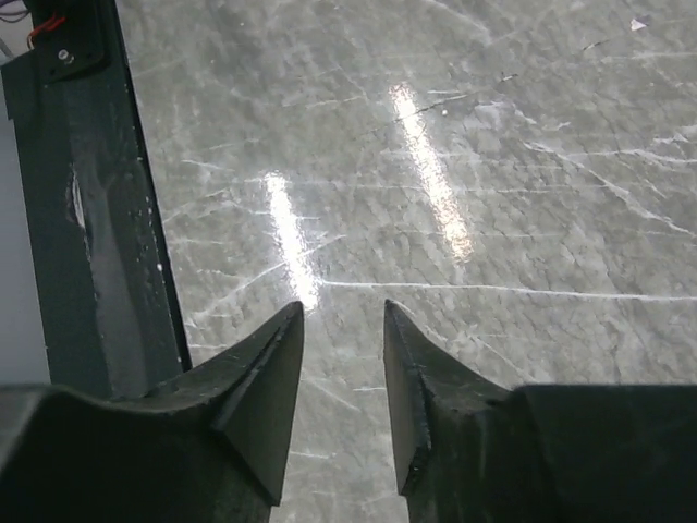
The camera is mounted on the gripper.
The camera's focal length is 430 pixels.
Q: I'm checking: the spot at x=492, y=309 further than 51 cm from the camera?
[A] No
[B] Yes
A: A
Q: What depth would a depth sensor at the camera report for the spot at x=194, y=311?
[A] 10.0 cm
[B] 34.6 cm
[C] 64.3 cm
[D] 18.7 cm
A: B
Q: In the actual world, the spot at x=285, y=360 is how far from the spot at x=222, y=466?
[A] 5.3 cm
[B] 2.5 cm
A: A
